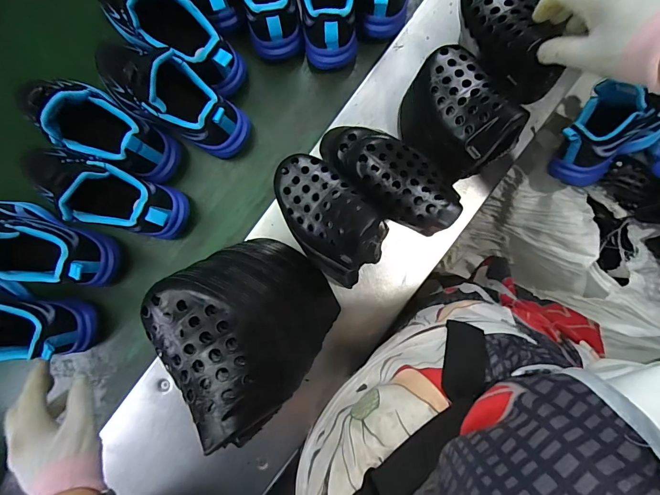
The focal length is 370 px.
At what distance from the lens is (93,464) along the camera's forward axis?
0.34 meters

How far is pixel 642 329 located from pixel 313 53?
29.47 inches

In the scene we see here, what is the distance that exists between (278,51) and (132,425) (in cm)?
56.6

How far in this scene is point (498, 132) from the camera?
39.1 centimetres

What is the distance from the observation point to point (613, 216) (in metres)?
0.67

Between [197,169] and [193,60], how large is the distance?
15.3 cm

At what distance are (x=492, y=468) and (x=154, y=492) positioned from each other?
56.0 cm

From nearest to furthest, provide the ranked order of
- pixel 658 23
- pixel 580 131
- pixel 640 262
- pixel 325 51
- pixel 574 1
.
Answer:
pixel 658 23 < pixel 574 1 < pixel 325 51 < pixel 580 131 < pixel 640 262

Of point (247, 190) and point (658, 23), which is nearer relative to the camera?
point (658, 23)

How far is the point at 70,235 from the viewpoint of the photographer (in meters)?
0.49

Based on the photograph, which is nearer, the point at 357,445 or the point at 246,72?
the point at 357,445

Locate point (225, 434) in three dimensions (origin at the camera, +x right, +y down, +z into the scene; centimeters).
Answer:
(-7.9, 14.2, 28.1)

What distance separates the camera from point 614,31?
29.5cm

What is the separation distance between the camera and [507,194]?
0.72 metres

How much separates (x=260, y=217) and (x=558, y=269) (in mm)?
566

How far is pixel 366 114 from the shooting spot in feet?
1.72

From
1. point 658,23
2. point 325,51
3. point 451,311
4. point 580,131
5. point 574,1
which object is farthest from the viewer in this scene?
point 580,131

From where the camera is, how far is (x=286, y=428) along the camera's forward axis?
0.55 meters

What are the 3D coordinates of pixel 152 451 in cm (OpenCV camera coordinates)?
(-25.4, 29.2, 52.9)

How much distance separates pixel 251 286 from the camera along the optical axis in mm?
349

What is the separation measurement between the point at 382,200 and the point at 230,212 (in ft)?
0.88

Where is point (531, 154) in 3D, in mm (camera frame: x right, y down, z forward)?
(365, -169, 669)

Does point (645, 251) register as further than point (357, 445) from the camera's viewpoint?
Yes
